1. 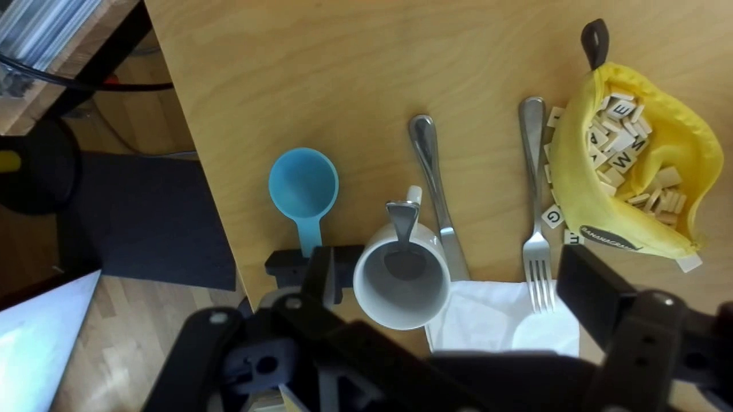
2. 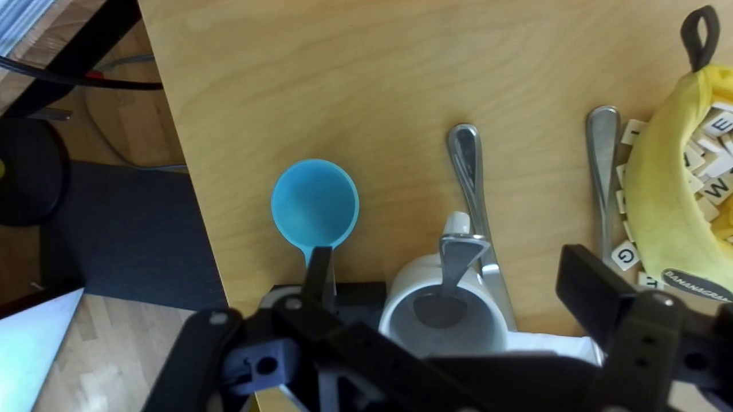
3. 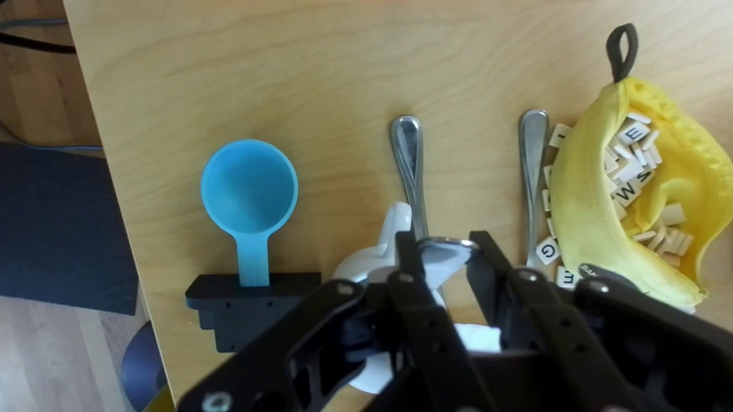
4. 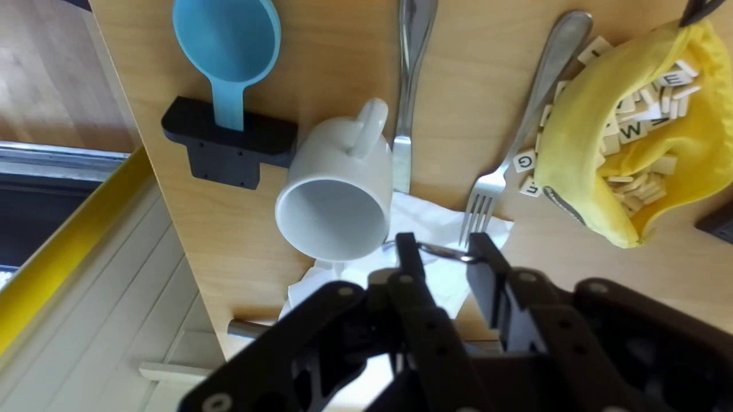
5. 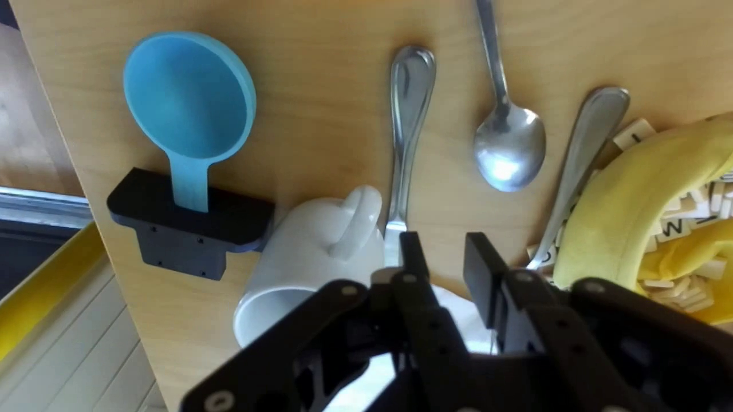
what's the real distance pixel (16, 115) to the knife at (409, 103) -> 1502mm.
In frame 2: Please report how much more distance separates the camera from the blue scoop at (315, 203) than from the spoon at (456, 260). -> 145mm.
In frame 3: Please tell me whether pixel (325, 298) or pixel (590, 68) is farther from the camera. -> Pixel (590, 68).
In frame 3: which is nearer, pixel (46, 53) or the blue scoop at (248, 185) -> The blue scoop at (248, 185).
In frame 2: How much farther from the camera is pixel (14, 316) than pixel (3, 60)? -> 665mm.
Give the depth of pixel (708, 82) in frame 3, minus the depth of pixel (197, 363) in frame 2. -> 259mm.
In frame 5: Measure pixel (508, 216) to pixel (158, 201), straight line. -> 242mm.
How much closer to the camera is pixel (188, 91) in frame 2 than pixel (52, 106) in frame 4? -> 1022mm.
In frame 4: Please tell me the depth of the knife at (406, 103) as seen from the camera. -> 343mm.
